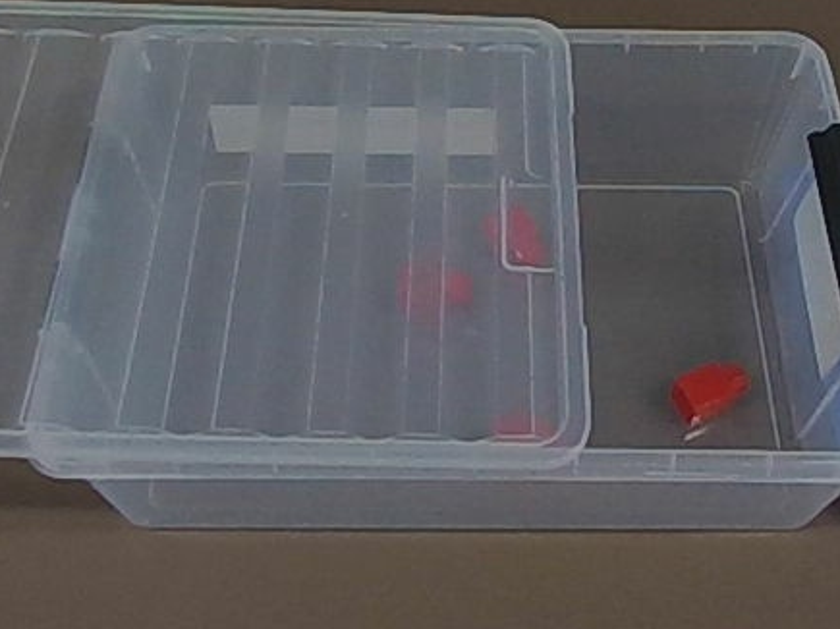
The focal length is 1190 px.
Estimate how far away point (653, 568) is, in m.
0.89
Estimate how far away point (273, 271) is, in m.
0.83
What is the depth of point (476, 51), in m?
0.96
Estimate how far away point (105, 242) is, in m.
0.84
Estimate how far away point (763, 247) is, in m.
1.06
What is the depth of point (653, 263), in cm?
105.1
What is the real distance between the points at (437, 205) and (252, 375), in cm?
18.3
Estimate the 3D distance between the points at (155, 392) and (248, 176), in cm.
18.3
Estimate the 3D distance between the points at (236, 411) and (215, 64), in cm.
30.8
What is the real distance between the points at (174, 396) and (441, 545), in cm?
25.3
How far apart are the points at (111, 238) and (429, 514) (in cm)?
31.7
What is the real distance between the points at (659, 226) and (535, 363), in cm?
32.1
